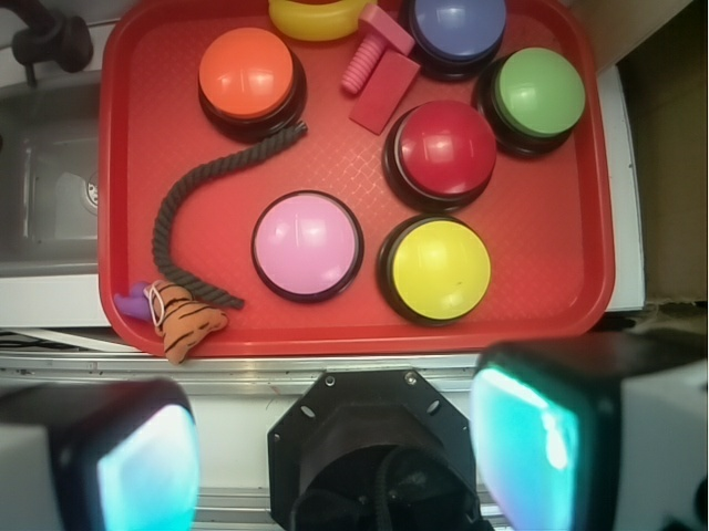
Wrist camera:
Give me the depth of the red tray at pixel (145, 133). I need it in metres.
0.293 m
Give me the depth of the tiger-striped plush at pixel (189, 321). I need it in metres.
0.253 m
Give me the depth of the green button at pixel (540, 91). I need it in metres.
0.259 m
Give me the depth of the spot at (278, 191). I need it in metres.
0.293 m
